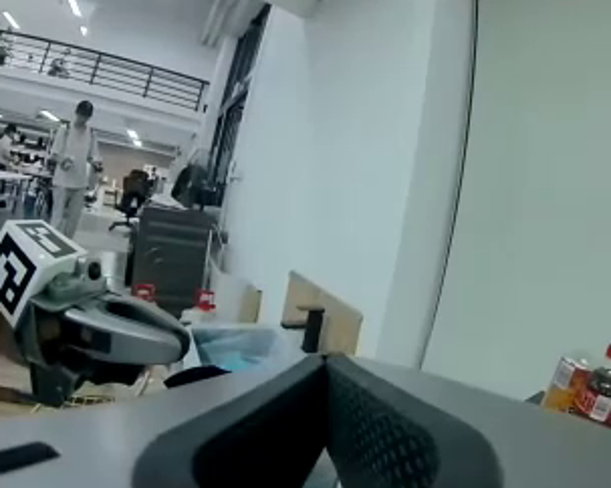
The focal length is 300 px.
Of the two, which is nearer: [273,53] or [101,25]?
[273,53]

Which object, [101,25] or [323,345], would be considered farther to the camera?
[101,25]

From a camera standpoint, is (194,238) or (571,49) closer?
(571,49)

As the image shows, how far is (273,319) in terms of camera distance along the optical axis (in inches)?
65.90

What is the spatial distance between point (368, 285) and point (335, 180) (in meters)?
0.491

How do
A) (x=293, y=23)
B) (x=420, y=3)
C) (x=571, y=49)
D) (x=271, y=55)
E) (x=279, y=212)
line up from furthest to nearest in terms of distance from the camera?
(x=271, y=55) → (x=293, y=23) → (x=279, y=212) → (x=420, y=3) → (x=571, y=49)

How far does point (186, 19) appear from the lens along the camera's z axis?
4.652 metres

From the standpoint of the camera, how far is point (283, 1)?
1.614 metres

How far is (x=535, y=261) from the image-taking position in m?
0.720

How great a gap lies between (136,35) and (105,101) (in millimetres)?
1405

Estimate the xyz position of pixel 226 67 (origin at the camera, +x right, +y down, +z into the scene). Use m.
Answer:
(-1.553, -3.339, 5.207)

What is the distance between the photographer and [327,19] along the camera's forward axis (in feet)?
5.043

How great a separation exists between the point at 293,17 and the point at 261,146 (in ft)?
3.631

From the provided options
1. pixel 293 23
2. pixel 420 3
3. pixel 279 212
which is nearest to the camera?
pixel 420 3

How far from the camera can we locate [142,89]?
5.292 meters

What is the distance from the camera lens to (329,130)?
137.2 cm

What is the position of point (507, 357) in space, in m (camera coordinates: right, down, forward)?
(0.576, 0.343, 0.760)

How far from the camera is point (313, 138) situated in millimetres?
1491

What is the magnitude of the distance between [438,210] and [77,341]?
39.80 inches

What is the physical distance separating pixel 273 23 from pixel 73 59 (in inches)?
190.13

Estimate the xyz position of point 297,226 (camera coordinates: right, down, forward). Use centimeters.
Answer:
(-4.1, -8.5, 152.8)

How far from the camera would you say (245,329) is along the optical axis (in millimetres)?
1208

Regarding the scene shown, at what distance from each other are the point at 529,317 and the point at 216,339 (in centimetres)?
105.4
